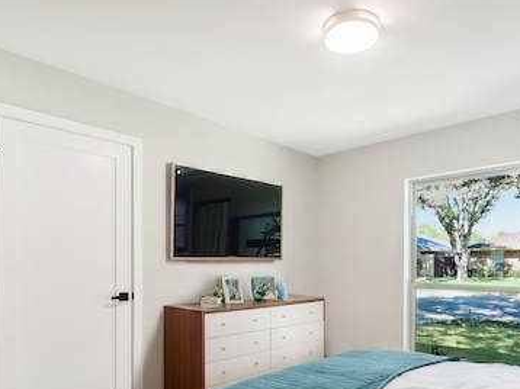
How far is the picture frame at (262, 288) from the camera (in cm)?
396.3
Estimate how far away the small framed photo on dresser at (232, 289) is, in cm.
375.2
